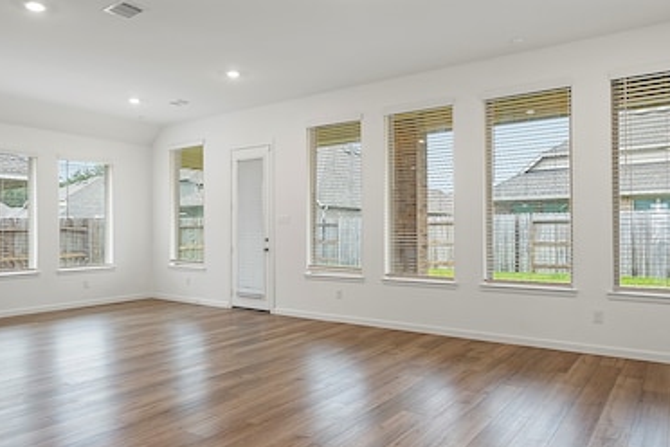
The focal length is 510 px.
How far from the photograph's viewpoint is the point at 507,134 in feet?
17.6

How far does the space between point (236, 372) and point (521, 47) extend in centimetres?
406

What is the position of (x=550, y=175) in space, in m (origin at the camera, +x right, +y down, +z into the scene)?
(2.14, -0.47, 5.09)

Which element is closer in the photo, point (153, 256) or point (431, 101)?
point (431, 101)

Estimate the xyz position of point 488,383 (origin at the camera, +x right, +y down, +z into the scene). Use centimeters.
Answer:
(116, 121, 382)

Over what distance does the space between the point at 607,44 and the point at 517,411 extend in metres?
3.51

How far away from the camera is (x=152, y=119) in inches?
319

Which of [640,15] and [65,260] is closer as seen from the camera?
[640,15]

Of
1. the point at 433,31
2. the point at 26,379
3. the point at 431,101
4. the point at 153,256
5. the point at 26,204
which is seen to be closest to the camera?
the point at 26,379

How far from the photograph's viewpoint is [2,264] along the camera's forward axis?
700 cm

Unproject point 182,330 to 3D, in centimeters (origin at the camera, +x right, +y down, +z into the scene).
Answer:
(-179, 127, 587)

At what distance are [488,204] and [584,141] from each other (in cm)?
108

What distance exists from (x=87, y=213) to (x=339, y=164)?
14.2ft

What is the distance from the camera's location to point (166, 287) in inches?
341

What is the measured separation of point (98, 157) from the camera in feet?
26.5

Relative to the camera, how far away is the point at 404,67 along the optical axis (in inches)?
223

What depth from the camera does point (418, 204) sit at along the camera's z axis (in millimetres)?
5927

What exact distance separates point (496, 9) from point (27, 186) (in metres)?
6.68

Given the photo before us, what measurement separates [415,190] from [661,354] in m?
2.88

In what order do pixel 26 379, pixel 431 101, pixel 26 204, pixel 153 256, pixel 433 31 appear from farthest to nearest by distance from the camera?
1. pixel 153 256
2. pixel 26 204
3. pixel 431 101
4. pixel 433 31
5. pixel 26 379

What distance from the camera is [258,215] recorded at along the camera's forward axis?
24.5 feet

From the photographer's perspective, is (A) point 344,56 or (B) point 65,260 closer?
(A) point 344,56

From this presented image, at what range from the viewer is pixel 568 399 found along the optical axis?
3.46 meters
